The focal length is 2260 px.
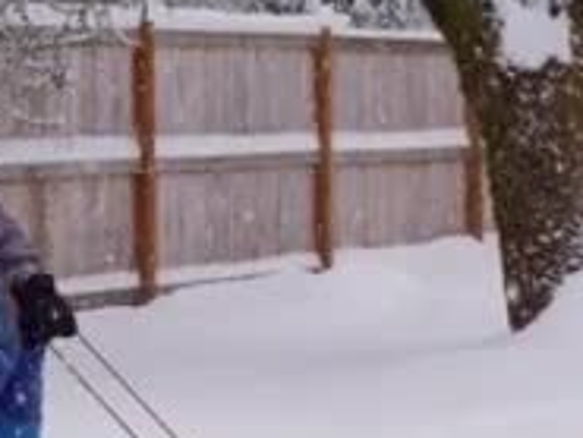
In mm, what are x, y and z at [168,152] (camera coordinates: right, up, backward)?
(-813, 437, -14989)

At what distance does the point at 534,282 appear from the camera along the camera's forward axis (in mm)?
11981

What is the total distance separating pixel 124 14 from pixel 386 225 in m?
3.85

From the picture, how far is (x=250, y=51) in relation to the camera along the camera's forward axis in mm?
15791

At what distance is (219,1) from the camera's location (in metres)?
16.6

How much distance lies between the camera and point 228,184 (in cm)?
1564

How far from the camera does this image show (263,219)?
15.9m

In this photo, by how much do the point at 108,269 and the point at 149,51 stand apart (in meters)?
1.43

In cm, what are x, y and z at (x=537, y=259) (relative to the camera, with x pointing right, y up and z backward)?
(129, -22, -1197)

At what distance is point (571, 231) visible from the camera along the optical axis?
472 inches

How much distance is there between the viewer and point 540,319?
38.7 feet

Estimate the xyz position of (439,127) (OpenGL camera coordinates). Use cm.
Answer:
(119, 74, -1836)

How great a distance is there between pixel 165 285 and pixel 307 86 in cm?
223

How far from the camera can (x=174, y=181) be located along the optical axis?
595 inches

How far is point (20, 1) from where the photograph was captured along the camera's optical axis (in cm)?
1164
